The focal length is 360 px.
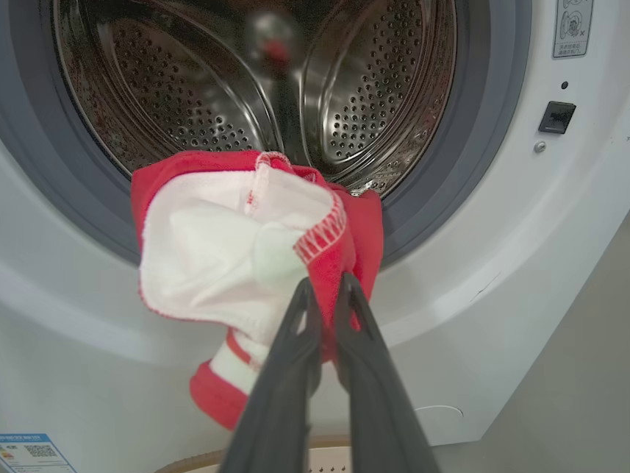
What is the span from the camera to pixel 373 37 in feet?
1.369

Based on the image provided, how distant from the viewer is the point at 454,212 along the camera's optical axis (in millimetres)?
263

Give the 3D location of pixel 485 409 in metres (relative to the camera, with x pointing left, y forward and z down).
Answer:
(-0.204, 0.417, 0.208)

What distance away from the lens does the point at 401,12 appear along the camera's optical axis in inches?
15.70

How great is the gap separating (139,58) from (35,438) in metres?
0.406

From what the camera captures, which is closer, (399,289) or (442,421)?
(399,289)

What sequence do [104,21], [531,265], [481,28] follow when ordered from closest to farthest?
1. [481,28]
2. [531,265]
3. [104,21]

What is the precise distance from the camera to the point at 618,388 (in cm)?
54.7

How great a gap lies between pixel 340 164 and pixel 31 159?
0.360 meters

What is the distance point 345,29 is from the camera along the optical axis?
411 millimetres

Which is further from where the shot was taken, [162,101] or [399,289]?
[162,101]

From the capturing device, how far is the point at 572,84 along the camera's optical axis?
0.208m

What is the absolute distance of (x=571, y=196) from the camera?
0.802 ft

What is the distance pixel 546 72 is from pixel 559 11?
0.034 m

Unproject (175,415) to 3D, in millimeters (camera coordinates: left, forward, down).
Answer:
(129, 344, 167)

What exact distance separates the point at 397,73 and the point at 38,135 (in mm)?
385

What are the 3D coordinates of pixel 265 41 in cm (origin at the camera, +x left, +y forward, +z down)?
(5.9, 41.5, -23.1)

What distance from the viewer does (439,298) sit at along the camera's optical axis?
1.003 feet

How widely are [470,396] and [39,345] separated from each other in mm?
406

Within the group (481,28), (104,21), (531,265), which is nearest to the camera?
(481,28)

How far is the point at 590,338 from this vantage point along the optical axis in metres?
0.631

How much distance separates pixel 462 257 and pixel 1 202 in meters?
0.318

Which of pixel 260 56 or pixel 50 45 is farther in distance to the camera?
pixel 260 56
